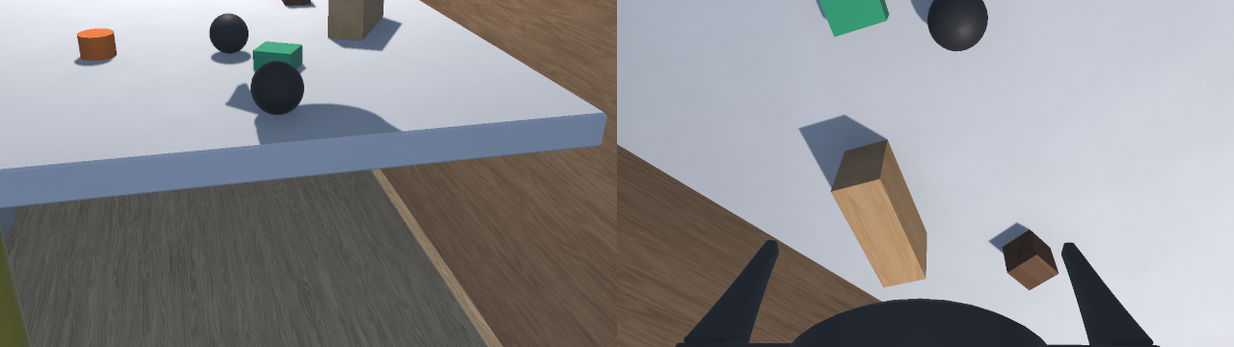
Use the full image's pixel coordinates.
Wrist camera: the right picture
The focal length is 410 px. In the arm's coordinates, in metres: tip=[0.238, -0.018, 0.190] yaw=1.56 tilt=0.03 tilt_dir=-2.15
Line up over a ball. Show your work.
Ball: at (957, 23)
Going straight down, the gripper lands at: (928, 65)
Offset right in the picture ≈ 0.018 m
Offset up in the picture ≈ 0.041 m
Picture right, in the arm's axes = (cos(yaw), sin(yaw)) = (cos(1.56), sin(1.56)) = (0.011, 1.000)
Picture up, in the arm's axes = (-sin(yaw), cos(yaw)) = (-1.000, 0.011)
Move = offset right × picture right + offset up × picture up = 0.018 × (0.011, 1.000) + 0.041 × (-1.000, 0.011) = (-0.041, 0.018) m
New position = tip + move = (0.238, -0.018) + (-0.041, 0.018) = (0.197, 0.000) m
Distance to move = √((-0.041)² + 0.018²) = 0.045 m
Lined up already (within 0.02 m)? 0.045 ≥ 0.02, so no
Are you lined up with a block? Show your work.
Block: at (853, 14)
Going straight down, the gripper lands at: (928, 65)
Offset right in the picture ≈ -0.050 m
Offset up in the picture ≈ 0.040 m
Picture right, in the arm's axes = (cos(yaw), sin(yaw)) = (cos(1.56), sin(1.56)) = (0.011, 1.000)
Picture up, in the arm's axes = (-sin(yaw), cos(yaw)) = (-1.000, 0.011)
Move = offset right × picture right + offset up × picture up = -0.050 × (0.011, 1.000) + 0.040 × (-1.000, 0.011) = (-0.041, -0.050) m
New position = tip + move = (0.238, -0.018) + (-0.041, -0.050) = (0.197, -0.068) m
Distance to move = √((-0.041)² + (-0.050)²) = 0.065 m
Lined up (within 0.02 m)? 0.065 ≥ 0.02, so no
